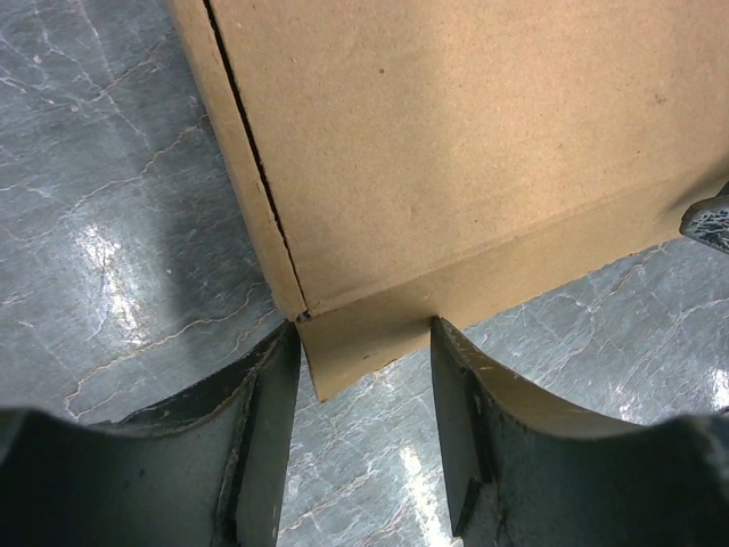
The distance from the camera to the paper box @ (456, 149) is 11.8 centimetres.
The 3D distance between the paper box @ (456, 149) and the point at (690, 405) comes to 23.5 centimetres.
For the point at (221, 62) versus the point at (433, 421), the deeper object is the point at (433, 421).
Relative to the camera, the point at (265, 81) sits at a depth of 9.7 centimetres.
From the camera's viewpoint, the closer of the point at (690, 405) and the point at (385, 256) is the point at (385, 256).
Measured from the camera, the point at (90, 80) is 13.0 centimetres away.
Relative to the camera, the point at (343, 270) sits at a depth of 11.6 centimetres.
